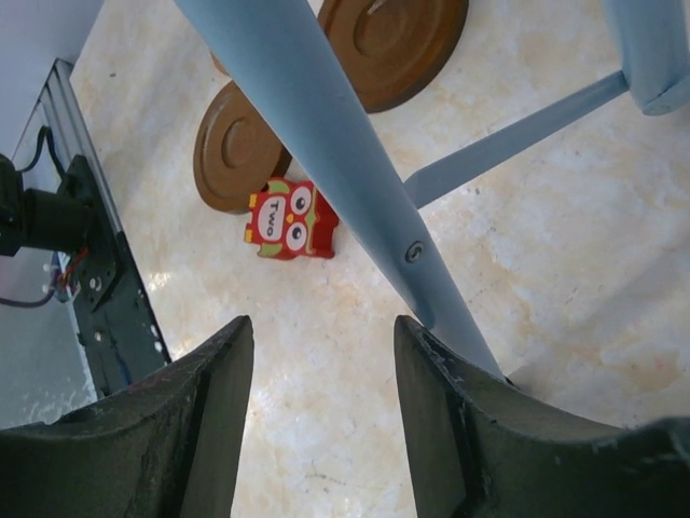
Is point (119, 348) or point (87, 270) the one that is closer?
point (119, 348)

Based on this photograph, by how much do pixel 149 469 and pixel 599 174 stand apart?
21.3 centimetres

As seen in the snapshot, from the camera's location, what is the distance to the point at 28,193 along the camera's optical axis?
465mm

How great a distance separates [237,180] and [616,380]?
27.5cm

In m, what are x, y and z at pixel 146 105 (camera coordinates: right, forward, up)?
(-0.208, 0.480, 0.160)

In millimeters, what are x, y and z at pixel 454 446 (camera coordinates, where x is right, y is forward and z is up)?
(19, 80, -32)

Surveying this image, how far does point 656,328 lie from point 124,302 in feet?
1.427

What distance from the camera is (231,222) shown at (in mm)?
367

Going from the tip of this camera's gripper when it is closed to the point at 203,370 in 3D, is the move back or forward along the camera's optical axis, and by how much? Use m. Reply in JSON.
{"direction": "back", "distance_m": 0.053}

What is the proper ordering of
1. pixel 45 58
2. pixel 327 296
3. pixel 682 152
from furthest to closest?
pixel 45 58 → pixel 327 296 → pixel 682 152

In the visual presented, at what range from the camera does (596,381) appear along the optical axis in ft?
0.655

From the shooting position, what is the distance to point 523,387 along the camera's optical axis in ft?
0.714

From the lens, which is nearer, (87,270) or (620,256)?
(620,256)

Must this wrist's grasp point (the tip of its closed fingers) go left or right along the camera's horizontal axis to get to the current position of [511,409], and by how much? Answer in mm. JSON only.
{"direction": "right", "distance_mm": 34}

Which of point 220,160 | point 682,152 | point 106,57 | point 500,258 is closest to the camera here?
point 682,152

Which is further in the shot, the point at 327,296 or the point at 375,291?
the point at 327,296

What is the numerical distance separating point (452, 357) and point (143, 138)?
0.458 metres

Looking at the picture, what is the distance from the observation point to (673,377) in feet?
0.601

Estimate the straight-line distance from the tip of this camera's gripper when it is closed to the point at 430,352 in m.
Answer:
0.048

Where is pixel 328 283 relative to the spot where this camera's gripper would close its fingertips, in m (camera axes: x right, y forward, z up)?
(-0.004, 0.150, 0.006)

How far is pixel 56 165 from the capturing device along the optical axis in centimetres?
54.9

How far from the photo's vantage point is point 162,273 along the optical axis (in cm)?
42.2

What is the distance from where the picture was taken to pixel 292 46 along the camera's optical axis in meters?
0.071

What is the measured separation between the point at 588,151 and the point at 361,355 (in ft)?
0.521

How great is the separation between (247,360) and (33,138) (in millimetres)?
723

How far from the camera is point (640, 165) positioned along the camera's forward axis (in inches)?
7.84

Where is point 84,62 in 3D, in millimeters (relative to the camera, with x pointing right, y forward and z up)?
(-341, 600, 257)
